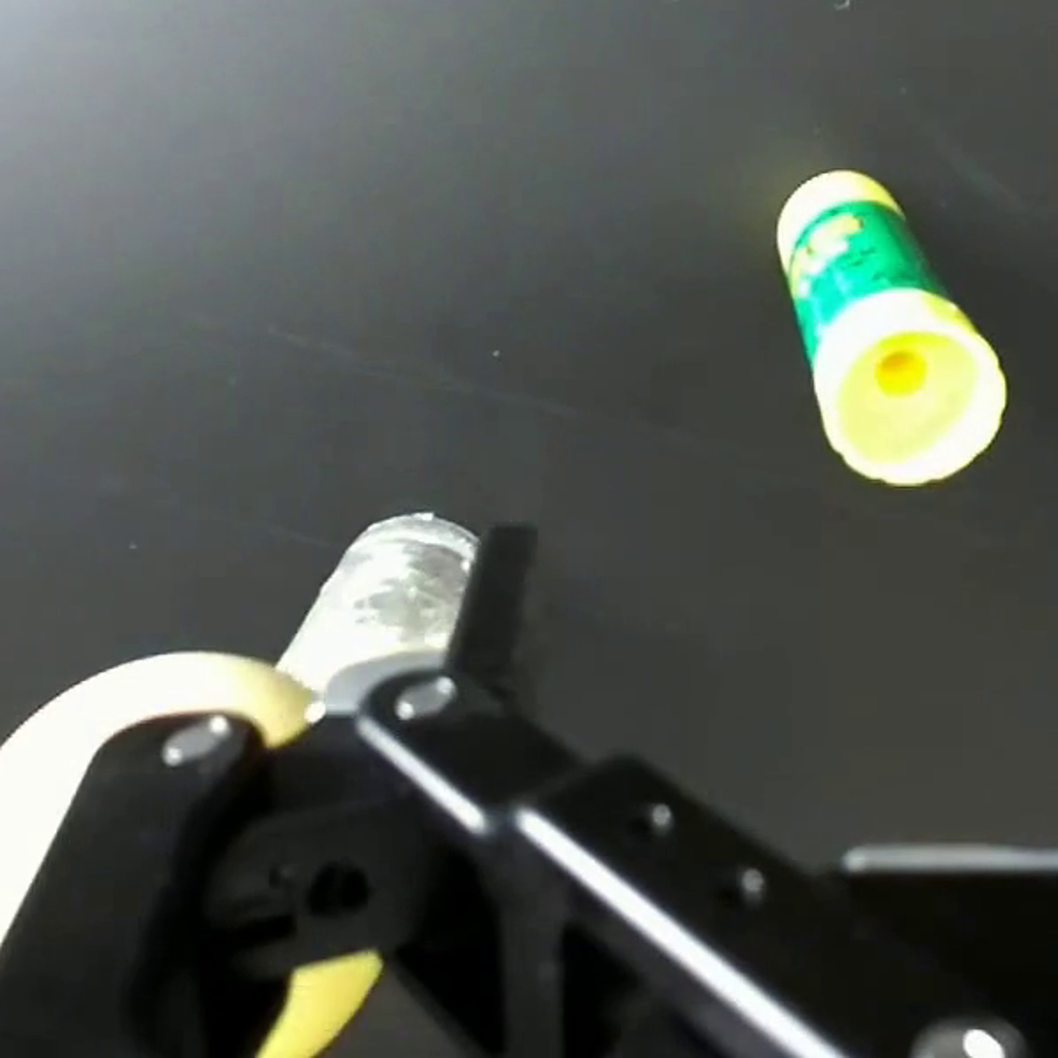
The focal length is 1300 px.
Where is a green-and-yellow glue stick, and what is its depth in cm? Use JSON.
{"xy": [906, 370], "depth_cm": 22.5}
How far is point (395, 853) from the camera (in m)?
0.113
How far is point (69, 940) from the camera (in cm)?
8.5
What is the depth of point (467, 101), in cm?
31.1
